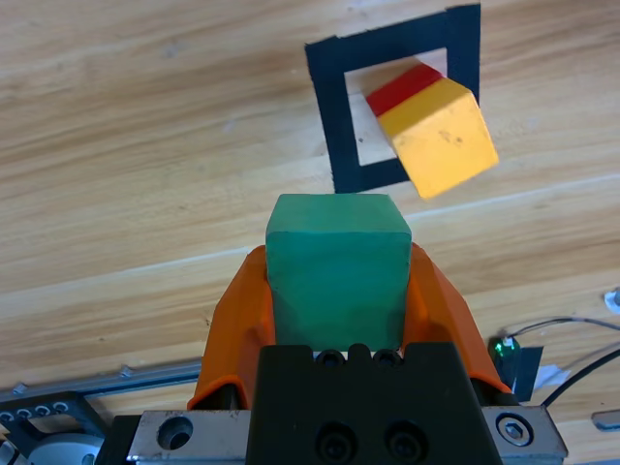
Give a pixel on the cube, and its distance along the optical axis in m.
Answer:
(338, 272), 0.110 m

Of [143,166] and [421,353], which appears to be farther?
[143,166]

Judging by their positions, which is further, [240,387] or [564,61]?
[564,61]

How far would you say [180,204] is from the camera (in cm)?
28.1

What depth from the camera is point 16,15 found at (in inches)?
8.48

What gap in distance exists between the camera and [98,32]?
8.67 inches

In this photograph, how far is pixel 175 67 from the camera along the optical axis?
0.23 metres

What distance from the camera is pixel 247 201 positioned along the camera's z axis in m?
0.28

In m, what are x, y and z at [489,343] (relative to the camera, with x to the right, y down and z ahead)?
(0.174, 0.104, 0.364)

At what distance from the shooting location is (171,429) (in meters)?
0.07

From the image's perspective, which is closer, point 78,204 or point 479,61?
point 479,61

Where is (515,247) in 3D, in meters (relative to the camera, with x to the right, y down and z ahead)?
(0.166, 0.010, 0.304)

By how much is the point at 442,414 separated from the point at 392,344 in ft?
0.18

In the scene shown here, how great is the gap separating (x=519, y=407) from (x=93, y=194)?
0.948ft

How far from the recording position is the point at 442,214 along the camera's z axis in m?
0.29

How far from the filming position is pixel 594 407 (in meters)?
0.42

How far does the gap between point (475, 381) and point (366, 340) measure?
38mm

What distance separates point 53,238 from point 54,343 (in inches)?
4.86
